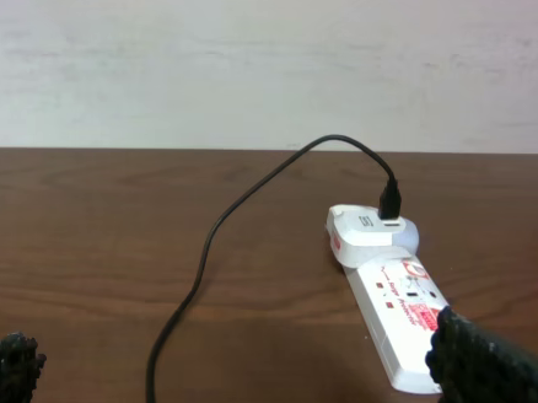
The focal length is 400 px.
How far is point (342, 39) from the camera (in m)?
0.539
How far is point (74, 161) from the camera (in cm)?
58.4
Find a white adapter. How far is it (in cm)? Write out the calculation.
Pixel: (402, 302)
Edges: (361, 207), (436, 393)
Span in the image = √((436 − 361)² + (393 − 207)²) = 201 px
Actual span ≈ 15.5 cm
Distance = focal length × actual span / span in the image = 400 × 15.5 / 201 = 30.8 cm
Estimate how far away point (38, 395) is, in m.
0.267
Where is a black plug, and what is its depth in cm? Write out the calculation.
Pixel: (391, 195)
Edges: (388, 218), (393, 178)
Span in the image = √((393 − 388)² + (218 − 178)²) = 40 px
Actual span ≈ 3.5 cm
Distance = focal length × actual span / span in the image = 400 × 3.5 / 40 = 35.0 cm
